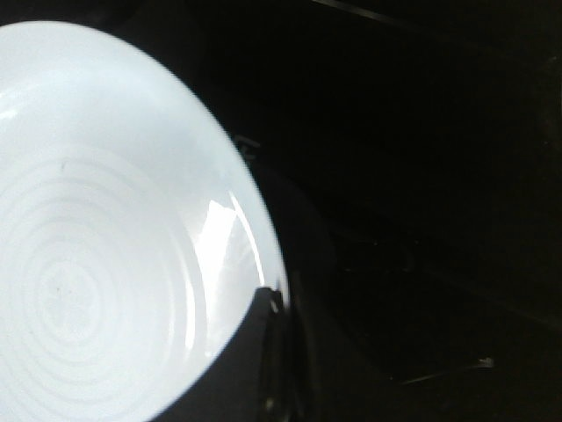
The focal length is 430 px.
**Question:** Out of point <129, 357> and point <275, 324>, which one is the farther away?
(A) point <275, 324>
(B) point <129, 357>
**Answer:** (B) point <129, 357>

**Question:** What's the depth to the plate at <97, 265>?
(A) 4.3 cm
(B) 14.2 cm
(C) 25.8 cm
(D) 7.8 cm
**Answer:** (B) 14.2 cm

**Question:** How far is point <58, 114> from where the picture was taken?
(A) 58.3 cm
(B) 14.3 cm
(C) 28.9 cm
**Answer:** (B) 14.3 cm

